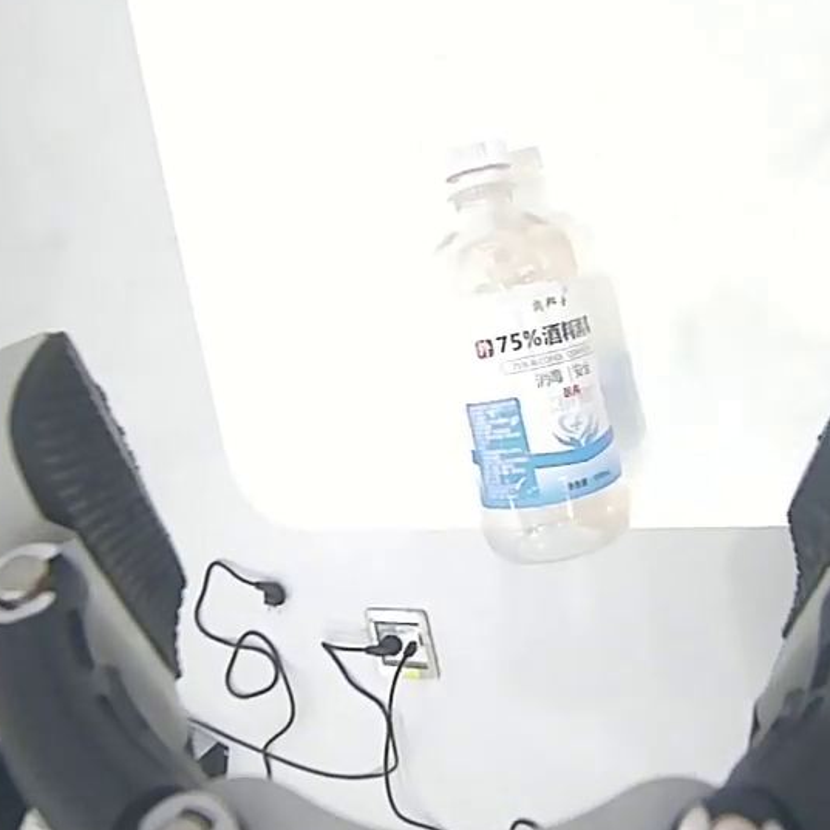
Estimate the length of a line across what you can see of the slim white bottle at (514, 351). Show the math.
Real span ≈ 5.5 cm
Endpoints: (460, 360), (590, 340)
Span in the image = √((590 - 460)² + (360 - 340)²) = 132 px
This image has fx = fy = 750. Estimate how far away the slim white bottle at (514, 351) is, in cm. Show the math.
Depth = focal length · real span / span in the image = 750 · 5.5 / 132 = 31.2 cm
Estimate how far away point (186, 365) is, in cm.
127.1
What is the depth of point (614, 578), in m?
1.01
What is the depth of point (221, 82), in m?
0.41
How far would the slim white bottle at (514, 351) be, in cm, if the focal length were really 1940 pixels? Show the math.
Depth = focal length · real span / span in the image = 1940 · 5.5 / 132 = 80.8 cm
